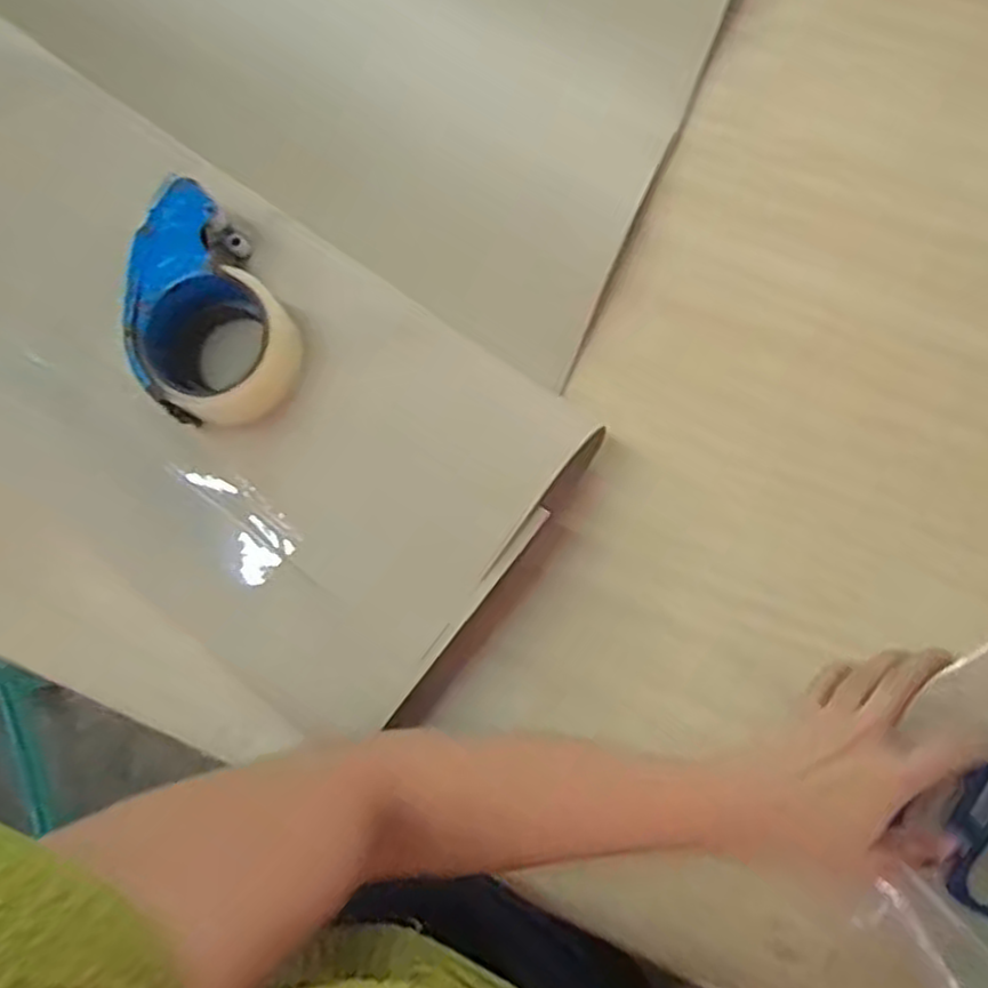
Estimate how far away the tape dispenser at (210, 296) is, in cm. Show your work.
Endpoints: (155, 197), (278, 410)
Real span ≈ 16.6 cm
Span in pixels = sqrt((278 - 155)^2 + (410 - 197)^2) = 246 px
Focal length ≈ 820 px
Depth = focal length * real span / span in pixels = 820 * 16.6 / 246 = 55.3 cm
